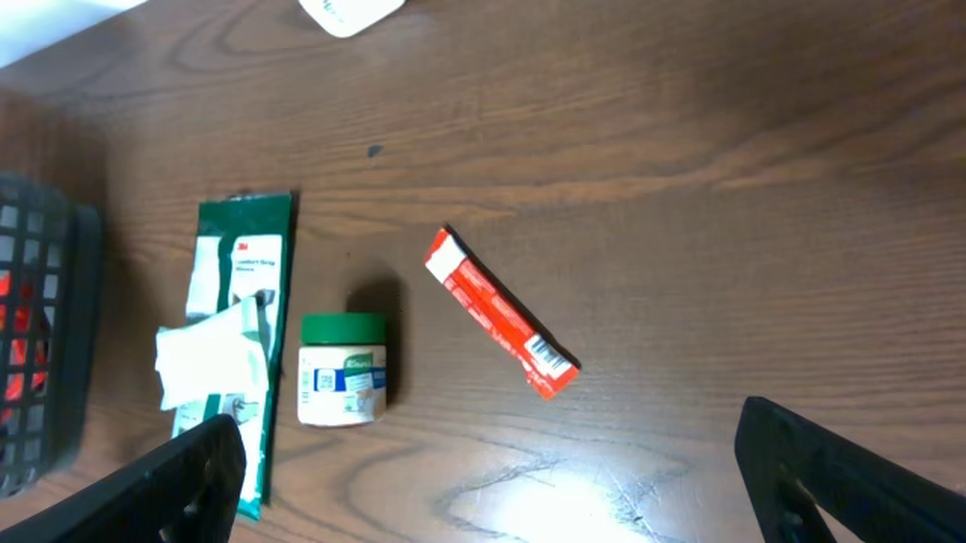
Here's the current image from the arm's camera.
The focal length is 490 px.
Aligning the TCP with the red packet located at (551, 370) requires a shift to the right.
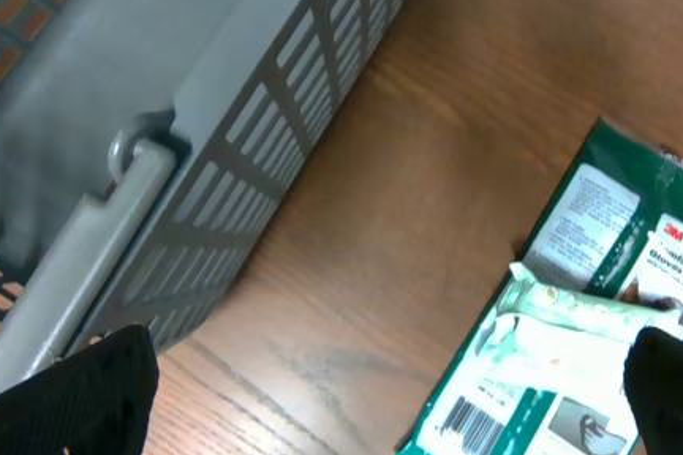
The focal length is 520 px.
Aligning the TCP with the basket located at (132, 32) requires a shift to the left.
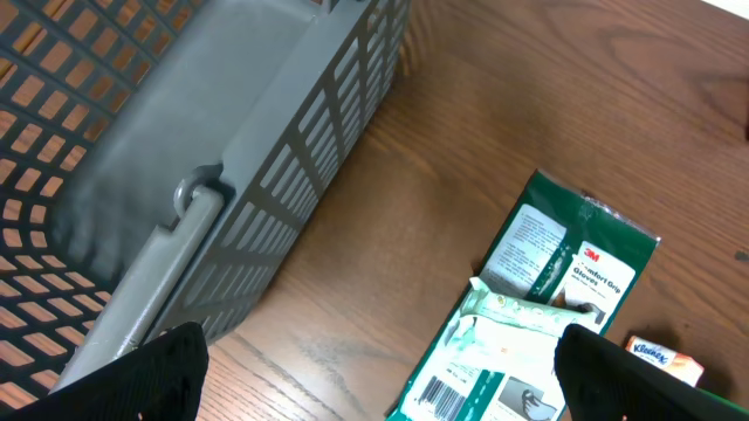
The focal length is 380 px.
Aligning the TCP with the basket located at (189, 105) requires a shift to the left.
